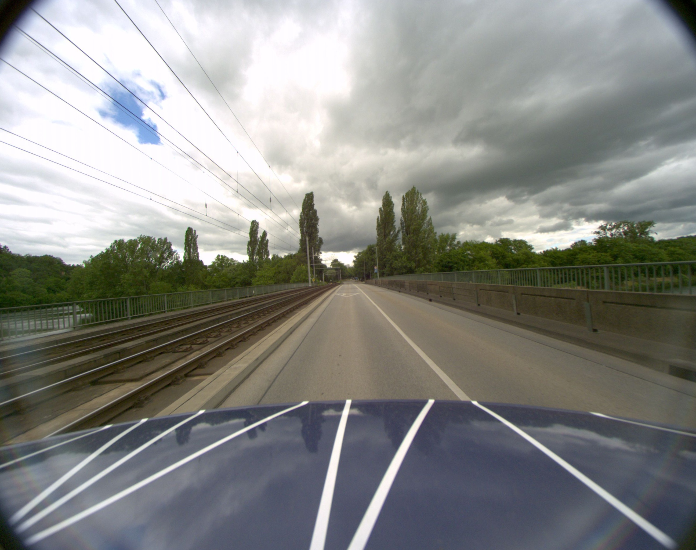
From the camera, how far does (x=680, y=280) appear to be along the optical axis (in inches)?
212

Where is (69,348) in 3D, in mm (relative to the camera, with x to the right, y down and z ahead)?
(-7443, 1868, 6497)

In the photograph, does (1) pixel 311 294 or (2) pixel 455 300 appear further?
(1) pixel 311 294

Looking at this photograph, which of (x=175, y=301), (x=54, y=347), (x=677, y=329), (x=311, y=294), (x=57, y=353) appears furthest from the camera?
(x=311, y=294)

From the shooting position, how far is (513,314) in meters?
7.02

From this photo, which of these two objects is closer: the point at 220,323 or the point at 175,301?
the point at 220,323

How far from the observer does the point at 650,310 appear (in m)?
3.77

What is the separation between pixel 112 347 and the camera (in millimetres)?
7409

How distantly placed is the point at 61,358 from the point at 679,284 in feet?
48.3

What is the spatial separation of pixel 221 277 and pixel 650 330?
280 feet

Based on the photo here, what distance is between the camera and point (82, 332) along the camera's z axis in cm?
862

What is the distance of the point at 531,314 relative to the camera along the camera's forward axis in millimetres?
6294

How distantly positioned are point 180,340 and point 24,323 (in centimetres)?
464

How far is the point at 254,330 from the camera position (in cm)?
845

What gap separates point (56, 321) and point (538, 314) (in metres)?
14.3

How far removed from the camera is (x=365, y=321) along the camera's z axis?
8969mm

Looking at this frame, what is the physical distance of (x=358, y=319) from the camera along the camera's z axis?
929 centimetres

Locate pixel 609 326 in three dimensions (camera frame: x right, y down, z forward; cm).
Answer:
(466, 88, 437)

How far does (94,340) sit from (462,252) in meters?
85.1

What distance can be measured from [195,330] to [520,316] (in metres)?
9.72

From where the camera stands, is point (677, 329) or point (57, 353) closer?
point (677, 329)

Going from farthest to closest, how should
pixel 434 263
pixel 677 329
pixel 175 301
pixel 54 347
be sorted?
pixel 434 263
pixel 175 301
pixel 54 347
pixel 677 329

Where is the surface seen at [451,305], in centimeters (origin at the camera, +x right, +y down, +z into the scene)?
(453, 121, 1082)
